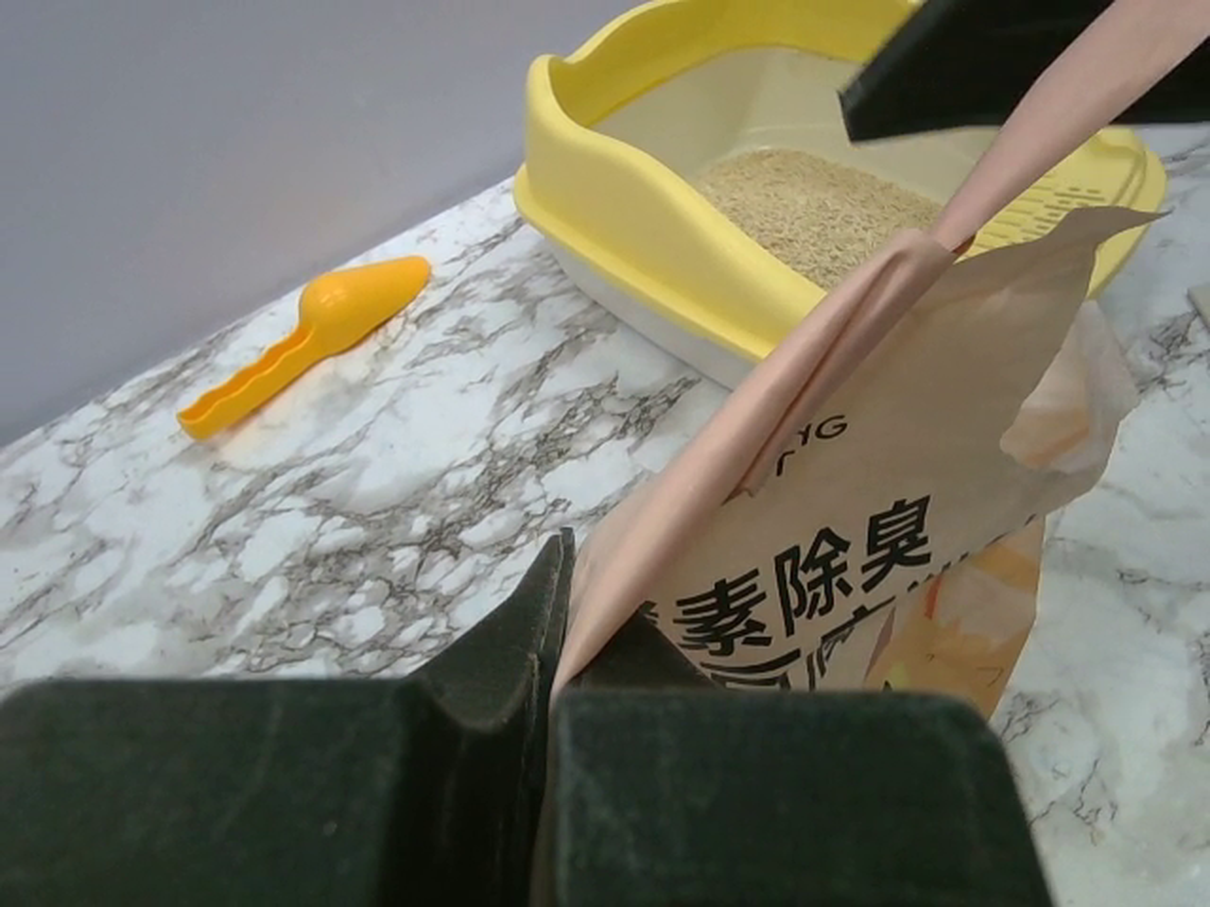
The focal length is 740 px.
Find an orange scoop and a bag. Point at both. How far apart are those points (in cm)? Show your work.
Orange scoop: pixel (343, 303), depth ≈ 56.3 cm
Bag: pixel (842, 537), depth ≈ 15.1 cm
Offset across the image ≈ 28.6 cm
Depth offset = 56.3 − 15.1 = 41.2 cm
Straight-line distance = √(offset across the image² + depth offset²) = √(28.6² + 41.2²) = 50.2 cm
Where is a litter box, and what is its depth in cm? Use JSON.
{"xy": [683, 85], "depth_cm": 58.7}
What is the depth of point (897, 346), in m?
0.131
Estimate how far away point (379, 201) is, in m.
0.650
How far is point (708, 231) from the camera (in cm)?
38.3
